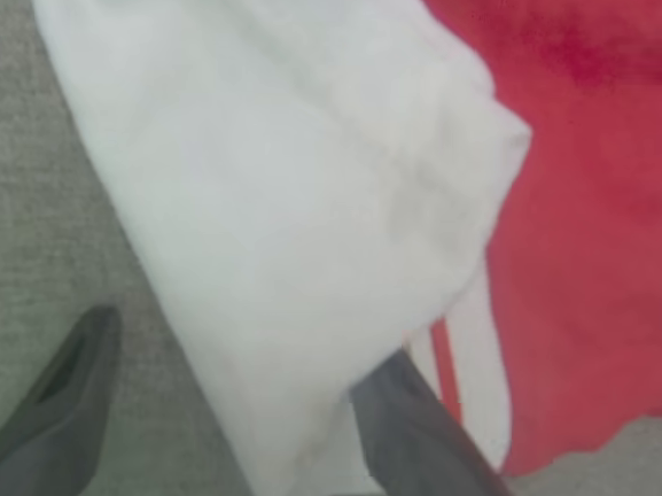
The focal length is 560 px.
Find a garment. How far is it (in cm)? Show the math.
Pixel: (303, 137)
Opposite edges: (122, 225), (476, 56)
Size in the image = √((476 − 122)² + (225 − 56)²) = 392 px
Physical size ≈ 6.6 cm
Distance from the camera = focal length × physical size ÷ size in the image = 560 × 6.6 ÷ 392 = 9.4 cm
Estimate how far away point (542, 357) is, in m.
0.113
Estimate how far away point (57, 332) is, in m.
0.097
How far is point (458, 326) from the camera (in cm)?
10.6
